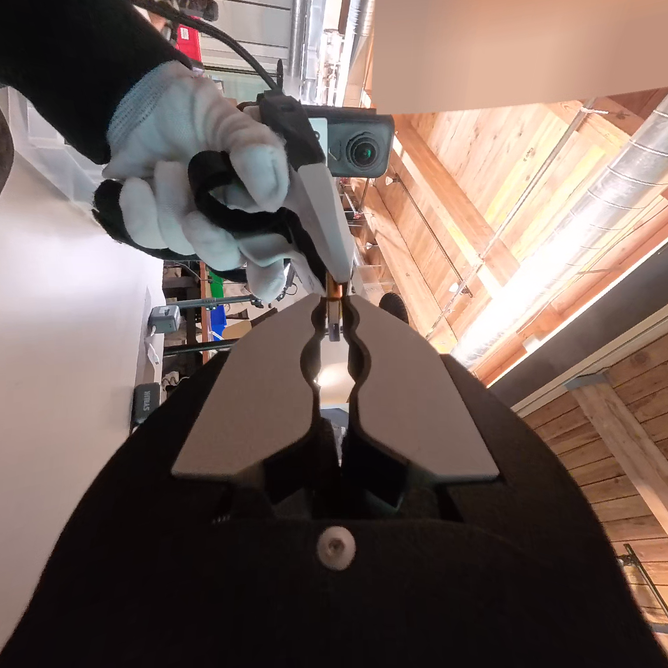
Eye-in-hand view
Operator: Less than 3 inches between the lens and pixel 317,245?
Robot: no
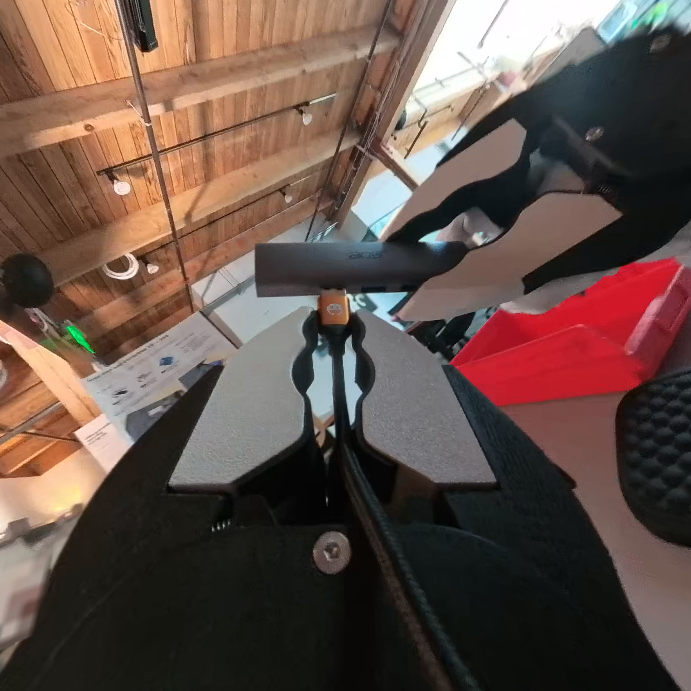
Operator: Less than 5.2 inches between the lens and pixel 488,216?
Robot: no
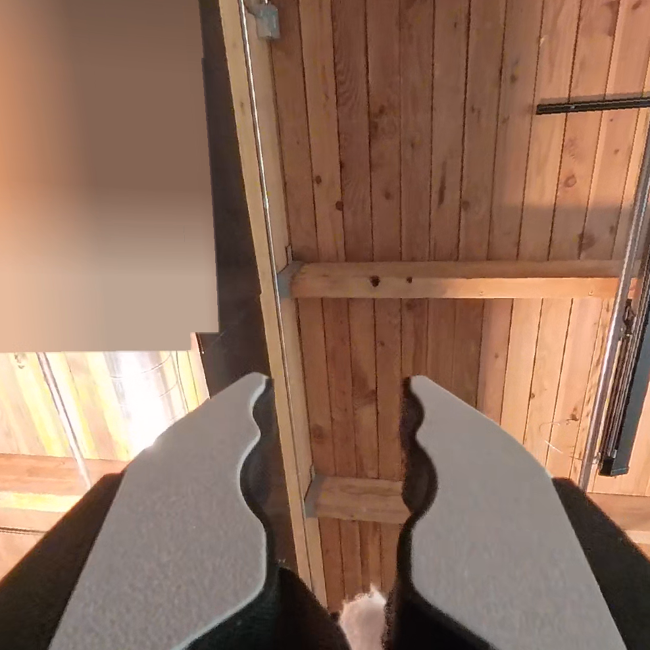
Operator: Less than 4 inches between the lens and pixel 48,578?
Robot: yes
